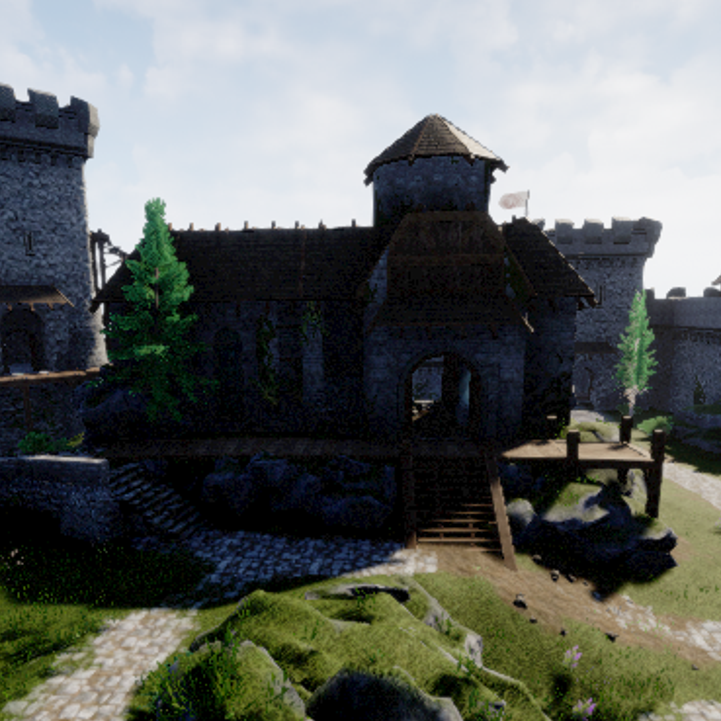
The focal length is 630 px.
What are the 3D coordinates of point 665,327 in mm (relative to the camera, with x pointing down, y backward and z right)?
(-2790, -62634, 29075)

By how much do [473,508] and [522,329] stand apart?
7.65 m

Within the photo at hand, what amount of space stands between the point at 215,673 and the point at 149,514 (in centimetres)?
1204

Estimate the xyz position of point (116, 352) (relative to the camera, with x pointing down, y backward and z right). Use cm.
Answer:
(-23, -2449, -973)

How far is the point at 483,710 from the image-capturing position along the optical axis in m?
11.2

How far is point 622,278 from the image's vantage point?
5989cm

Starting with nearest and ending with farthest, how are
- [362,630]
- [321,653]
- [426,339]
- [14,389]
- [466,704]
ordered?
[466,704]
[321,653]
[362,630]
[426,339]
[14,389]

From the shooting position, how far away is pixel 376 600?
49.2ft

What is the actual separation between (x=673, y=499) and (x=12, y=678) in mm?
29601

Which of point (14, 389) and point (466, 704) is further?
point (14, 389)

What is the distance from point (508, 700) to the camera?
12.0m

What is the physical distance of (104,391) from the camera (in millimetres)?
25961

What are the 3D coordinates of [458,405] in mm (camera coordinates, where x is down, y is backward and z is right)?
(2684, -35408, 5408)

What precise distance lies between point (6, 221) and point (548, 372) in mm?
33409

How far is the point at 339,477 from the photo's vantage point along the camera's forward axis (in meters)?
22.2

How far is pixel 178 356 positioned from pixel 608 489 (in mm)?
17769

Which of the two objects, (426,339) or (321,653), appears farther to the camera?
(426,339)

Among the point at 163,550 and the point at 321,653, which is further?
the point at 163,550

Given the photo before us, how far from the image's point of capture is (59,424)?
1601 inches

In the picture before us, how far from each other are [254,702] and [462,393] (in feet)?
96.2

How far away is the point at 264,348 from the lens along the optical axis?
2844 centimetres

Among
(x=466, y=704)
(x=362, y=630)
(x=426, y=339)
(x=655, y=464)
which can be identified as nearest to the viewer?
(x=466, y=704)

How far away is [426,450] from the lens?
24206 mm
